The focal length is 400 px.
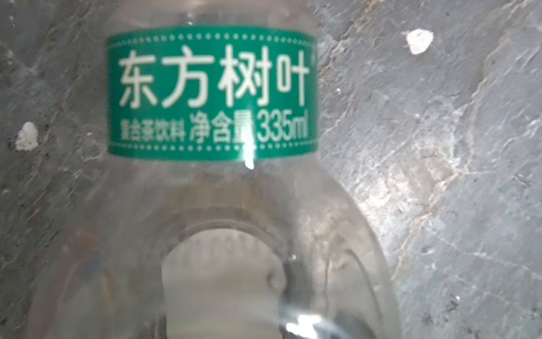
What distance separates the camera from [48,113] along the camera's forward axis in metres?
0.102

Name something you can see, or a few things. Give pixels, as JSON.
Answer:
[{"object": "green-banded bottle", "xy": [210, 88]}]

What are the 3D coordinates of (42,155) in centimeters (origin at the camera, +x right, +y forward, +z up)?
(-6.3, 10.3, 0.4)

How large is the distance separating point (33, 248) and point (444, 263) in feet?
0.382

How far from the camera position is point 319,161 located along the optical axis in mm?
115

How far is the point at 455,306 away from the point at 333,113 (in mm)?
63

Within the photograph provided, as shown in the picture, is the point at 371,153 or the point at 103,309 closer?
the point at 103,309

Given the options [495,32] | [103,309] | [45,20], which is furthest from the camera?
[495,32]

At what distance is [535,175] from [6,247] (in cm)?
15.2

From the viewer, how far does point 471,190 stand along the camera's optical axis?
0.405 feet

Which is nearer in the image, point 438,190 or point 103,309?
point 103,309

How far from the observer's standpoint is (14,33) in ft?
0.319

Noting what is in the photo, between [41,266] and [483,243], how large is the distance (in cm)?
12.6

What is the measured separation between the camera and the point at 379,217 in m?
0.120

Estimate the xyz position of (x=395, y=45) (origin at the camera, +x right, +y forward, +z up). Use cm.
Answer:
(3.5, 11.4, 3.4)

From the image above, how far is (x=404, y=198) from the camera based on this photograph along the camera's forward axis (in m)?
0.121

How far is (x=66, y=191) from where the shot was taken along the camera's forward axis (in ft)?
0.346

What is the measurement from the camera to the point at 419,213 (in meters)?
0.122
